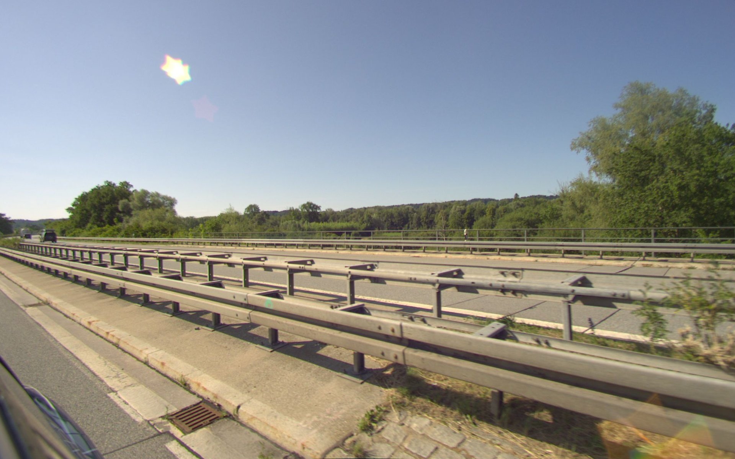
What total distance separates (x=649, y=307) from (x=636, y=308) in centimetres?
71

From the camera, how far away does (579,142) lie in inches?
1400

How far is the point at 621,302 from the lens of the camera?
3.39 metres

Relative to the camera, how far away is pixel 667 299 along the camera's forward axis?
2762 mm

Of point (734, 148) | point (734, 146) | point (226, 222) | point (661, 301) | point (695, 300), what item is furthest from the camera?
point (226, 222)

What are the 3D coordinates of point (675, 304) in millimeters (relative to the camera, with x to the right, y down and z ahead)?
(2583, 611, 3146)

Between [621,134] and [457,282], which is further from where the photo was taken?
[621,134]

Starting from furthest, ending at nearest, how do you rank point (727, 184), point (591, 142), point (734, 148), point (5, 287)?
point (591, 142) > point (734, 148) > point (727, 184) > point (5, 287)

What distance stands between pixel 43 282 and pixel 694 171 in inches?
1076

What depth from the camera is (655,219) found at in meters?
18.7

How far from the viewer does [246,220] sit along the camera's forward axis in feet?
171

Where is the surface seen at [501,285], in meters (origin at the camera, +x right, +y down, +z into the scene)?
(1.36, 0.54, 3.71)

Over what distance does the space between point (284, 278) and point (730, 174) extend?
2720 centimetres

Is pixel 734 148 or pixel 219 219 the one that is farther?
pixel 219 219

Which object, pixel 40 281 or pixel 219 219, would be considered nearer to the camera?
pixel 40 281

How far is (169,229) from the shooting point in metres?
70.3

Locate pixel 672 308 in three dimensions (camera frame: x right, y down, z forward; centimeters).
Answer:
(216, 55, 266)

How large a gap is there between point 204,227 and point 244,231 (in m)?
5.88

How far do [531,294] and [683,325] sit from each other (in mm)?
1488

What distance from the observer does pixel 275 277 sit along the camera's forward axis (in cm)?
1006

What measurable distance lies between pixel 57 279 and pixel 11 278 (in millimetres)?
3053

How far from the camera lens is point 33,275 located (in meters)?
13.2

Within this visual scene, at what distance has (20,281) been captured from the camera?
11.9 meters
